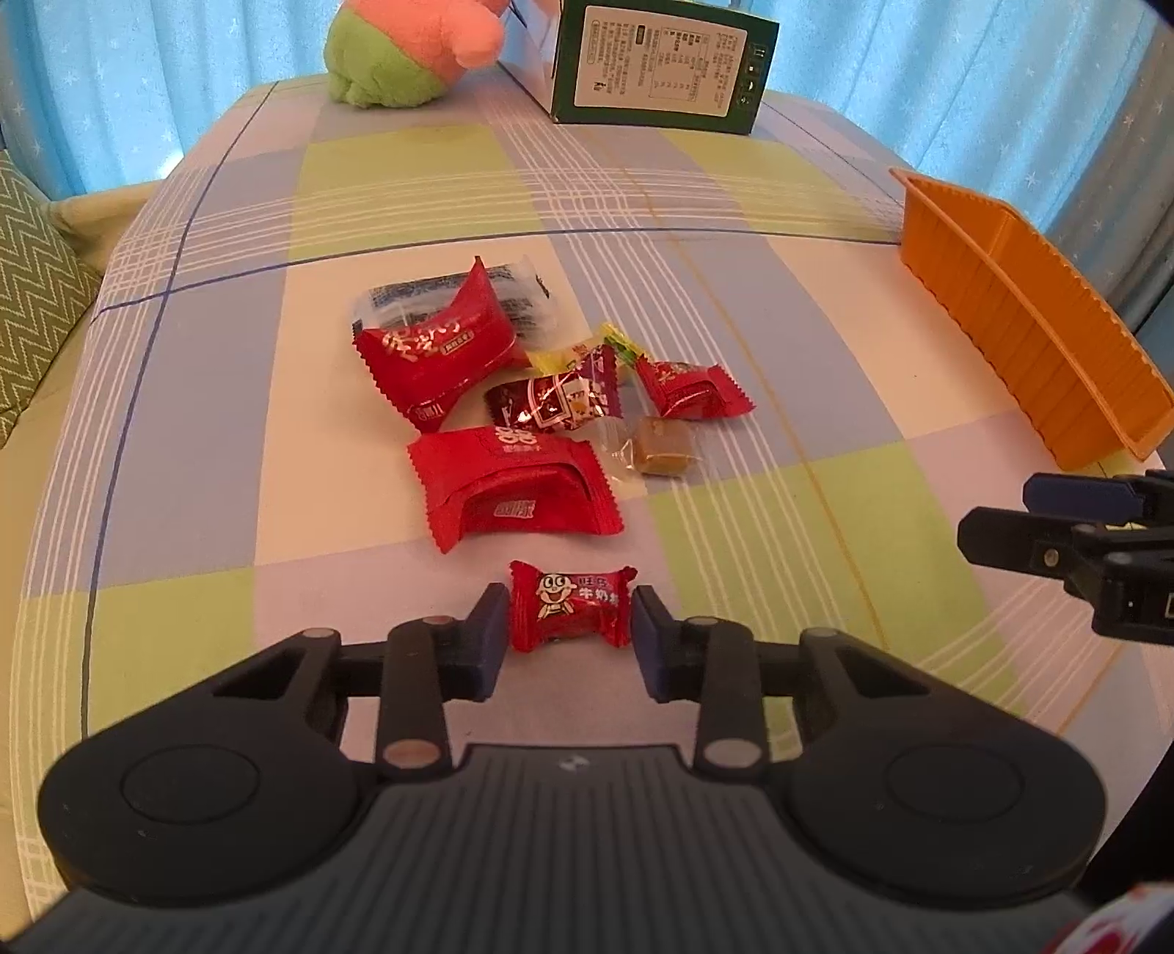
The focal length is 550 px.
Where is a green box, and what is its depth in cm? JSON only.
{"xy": [679, 64], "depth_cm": 37.1}
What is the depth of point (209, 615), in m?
0.153
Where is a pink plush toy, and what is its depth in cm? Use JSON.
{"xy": [389, 51], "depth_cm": 33.7}
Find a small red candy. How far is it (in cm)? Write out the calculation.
Pixel: (690, 392)
Opposite edges: (691, 419), (697, 365)
Apparent size = √((697 - 691)² + (419 - 365)²) = 54 px
True size ≈ 2.2 cm
Distance from the camera = focal length × true size / apparent size = 550 × 2.2 / 54 = 22.4 cm
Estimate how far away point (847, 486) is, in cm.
21.9
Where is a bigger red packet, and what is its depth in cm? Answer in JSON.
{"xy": [486, 478], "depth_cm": 16.9}
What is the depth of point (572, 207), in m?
0.312
